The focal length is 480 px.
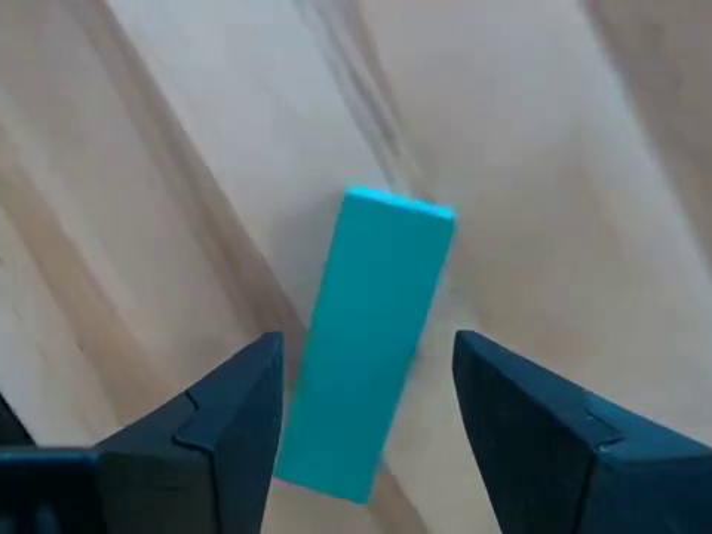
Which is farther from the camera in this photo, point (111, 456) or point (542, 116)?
point (542, 116)

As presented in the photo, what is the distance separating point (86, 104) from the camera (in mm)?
117

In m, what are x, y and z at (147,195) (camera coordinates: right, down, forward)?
(-0.054, -0.018, 0.121)

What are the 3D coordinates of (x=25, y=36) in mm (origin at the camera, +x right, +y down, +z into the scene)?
(-82, -58, 115)

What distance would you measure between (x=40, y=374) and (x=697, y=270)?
17.5cm

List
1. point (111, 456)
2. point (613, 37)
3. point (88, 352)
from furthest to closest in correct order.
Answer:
point (88, 352)
point (613, 37)
point (111, 456)

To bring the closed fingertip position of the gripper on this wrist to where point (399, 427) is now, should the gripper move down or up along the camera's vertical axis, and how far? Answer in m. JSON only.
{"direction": "down", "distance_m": 0.024}

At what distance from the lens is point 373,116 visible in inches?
4.35

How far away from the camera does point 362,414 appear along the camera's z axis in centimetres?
11.2

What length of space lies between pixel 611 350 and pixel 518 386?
0.170 ft

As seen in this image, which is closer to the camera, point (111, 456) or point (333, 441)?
point (111, 456)

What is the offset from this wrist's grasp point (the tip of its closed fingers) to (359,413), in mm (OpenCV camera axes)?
(-4, 15, 3)

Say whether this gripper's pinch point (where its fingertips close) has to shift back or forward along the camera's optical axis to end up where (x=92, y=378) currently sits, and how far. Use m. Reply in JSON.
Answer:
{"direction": "forward", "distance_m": 0.026}

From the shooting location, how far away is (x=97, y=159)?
0.12 metres

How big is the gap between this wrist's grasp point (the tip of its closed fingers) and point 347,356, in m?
0.007

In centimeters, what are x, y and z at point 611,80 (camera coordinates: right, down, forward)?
(5.4, -3.9, 10.4)

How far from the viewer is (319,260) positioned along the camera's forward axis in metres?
0.12

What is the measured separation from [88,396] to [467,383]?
11.0cm

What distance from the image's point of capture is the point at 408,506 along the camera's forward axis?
133 millimetres

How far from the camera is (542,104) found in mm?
106

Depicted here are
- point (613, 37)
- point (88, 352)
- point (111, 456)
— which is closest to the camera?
point (111, 456)

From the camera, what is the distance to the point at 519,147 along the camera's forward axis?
0.357 feet

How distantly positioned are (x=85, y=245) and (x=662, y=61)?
14.3 cm

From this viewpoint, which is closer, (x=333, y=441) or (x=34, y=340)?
(x=333, y=441)

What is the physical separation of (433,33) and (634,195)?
0.06 meters

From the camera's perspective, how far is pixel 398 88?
10.9 cm
